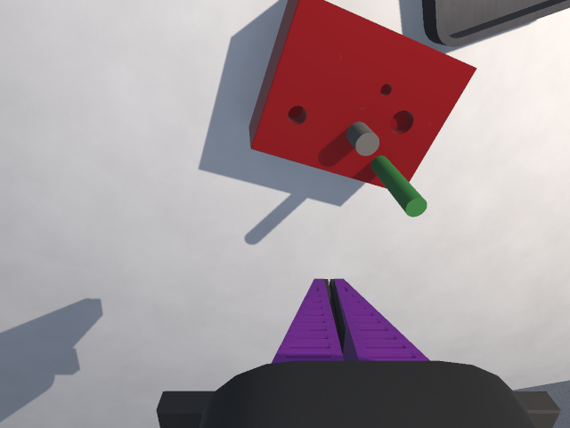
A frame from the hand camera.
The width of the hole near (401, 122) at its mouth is 17 mm.
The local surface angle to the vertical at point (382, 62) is 90 degrees.
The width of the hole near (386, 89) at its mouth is 7 mm.
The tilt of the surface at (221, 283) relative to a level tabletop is 0 degrees.
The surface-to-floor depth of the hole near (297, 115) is 15 mm.
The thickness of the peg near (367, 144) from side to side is 15 mm.
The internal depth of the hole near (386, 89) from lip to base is 6 mm.
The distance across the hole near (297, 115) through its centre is 12 mm.
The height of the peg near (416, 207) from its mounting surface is 61 mm.
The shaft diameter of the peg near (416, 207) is 13 mm.
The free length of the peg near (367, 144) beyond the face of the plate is 22 mm.
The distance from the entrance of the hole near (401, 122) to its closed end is 9 mm.
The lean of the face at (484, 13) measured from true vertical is 90 degrees.
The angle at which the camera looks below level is 57 degrees.
